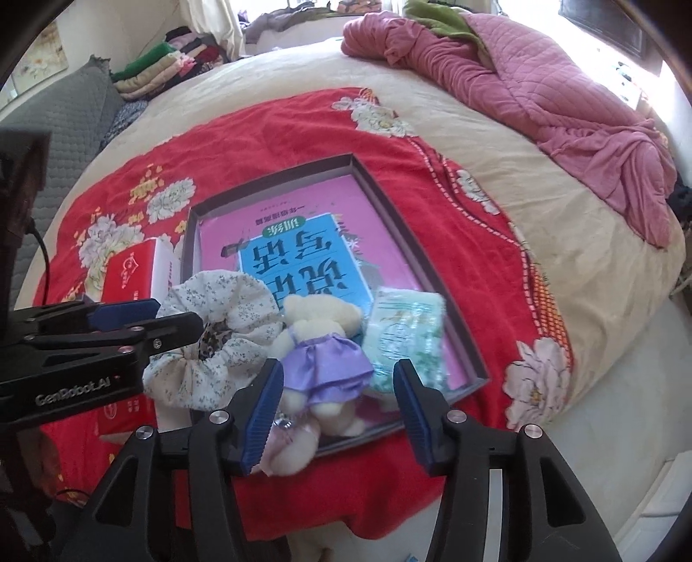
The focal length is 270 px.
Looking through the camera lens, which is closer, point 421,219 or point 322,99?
point 421,219

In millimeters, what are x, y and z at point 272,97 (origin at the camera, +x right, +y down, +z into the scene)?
(-179, -521, 544)

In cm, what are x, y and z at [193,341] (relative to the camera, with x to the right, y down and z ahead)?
(-8.5, 2.6, 13.6)

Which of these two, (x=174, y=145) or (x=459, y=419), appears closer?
(x=459, y=419)

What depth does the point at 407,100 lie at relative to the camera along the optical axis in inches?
18.87

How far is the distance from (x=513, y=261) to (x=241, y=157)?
0.434 metres

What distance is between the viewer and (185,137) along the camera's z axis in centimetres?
45.9

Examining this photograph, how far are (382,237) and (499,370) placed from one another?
0.571ft

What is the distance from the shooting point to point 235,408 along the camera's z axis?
0.081 metres

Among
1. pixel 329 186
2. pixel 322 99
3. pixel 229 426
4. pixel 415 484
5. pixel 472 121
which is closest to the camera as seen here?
pixel 229 426

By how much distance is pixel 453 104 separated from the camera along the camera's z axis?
1.565 feet

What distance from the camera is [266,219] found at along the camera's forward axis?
302 mm

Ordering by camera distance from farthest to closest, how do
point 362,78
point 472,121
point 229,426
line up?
point 362,78, point 472,121, point 229,426

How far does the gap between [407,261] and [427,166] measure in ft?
0.522

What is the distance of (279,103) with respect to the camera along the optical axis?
1.563 feet

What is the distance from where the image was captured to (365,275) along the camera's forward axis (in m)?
0.253

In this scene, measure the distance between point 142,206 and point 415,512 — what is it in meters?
0.600

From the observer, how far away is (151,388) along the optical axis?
125 millimetres

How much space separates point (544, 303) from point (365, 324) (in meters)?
0.192

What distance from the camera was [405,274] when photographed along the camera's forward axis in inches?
9.89

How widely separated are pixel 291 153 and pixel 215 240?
0.190 meters

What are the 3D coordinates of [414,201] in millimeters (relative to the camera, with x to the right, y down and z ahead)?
(86, -110, 291)

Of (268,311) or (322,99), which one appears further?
(322,99)
